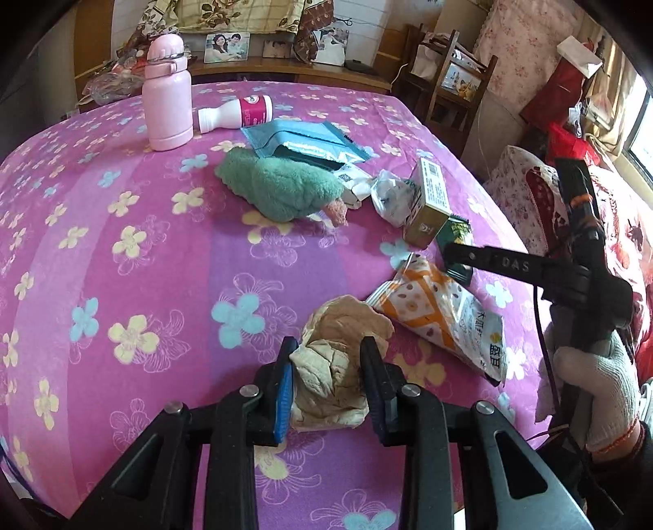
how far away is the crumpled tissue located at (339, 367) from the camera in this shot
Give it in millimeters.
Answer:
Around 107 millimeters.
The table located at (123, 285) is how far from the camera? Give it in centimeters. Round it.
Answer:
15 centimeters or so.
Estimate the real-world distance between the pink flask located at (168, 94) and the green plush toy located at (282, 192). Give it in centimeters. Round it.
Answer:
Somewhere around 22 centimeters.
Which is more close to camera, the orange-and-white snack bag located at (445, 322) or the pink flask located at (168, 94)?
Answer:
That's the orange-and-white snack bag.
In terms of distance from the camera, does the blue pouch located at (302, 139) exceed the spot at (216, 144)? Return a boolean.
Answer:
False
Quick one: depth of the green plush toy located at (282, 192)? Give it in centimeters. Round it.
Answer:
About 18 centimeters from the camera.
